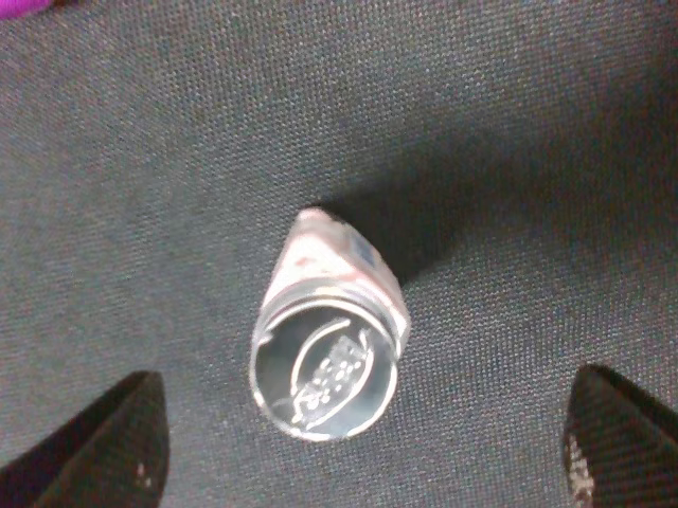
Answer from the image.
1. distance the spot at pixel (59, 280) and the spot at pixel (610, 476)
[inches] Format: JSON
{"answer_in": 6.9}
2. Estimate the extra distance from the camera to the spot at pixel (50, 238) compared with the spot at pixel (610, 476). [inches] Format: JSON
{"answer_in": 4.1}
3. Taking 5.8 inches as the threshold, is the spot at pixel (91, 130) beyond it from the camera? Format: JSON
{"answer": true}
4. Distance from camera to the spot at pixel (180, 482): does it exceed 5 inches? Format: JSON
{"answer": true}
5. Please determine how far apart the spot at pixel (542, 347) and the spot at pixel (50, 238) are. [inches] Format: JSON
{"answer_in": 6.6}
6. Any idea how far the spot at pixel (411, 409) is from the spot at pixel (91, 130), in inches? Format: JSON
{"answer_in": 5.5}
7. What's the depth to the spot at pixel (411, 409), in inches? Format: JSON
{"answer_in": 8.9}
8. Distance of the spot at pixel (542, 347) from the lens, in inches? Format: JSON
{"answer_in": 8.8}
